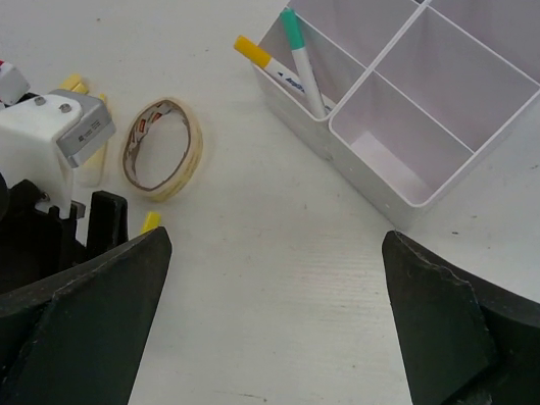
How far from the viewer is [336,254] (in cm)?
33.6

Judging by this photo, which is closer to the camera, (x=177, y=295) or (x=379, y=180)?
(x=379, y=180)

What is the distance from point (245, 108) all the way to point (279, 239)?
0.140 meters

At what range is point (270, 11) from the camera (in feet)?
1.436

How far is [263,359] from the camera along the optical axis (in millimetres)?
320

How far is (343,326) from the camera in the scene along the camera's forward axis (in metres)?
0.316

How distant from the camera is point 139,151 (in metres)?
0.408

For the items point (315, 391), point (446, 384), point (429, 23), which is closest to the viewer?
point (446, 384)

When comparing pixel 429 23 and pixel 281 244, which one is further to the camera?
pixel 281 244

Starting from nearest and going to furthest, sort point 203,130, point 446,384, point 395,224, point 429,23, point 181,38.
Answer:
point 446,384 < point 429,23 < point 395,224 < point 203,130 < point 181,38

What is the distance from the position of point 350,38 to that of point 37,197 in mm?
289

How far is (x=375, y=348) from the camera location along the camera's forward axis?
12.05 inches

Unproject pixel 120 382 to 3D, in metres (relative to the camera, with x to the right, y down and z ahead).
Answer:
(-0.041, 0.050, 0.113)

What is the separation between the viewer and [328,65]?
32.7 centimetres

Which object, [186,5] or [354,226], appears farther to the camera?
[186,5]

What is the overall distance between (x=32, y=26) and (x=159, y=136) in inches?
9.90

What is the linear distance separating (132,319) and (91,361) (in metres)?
0.023

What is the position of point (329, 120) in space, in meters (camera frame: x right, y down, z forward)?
(0.044, -0.061, 0.295)

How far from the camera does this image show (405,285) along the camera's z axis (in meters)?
0.121

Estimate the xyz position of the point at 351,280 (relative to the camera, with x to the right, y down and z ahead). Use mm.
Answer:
(67, 64, 327)

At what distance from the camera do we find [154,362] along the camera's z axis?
0.336m

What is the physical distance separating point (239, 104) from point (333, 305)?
8.50 inches

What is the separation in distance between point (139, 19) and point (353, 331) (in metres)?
0.415
